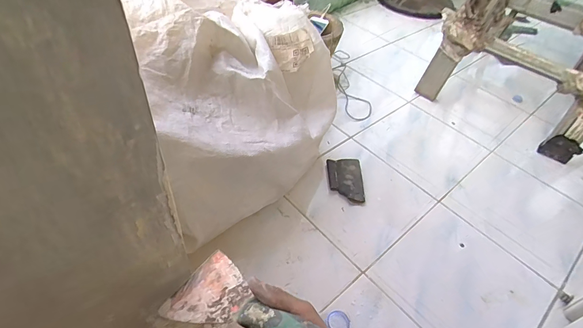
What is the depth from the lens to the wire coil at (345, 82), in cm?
120.0
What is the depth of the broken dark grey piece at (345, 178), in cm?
88.8
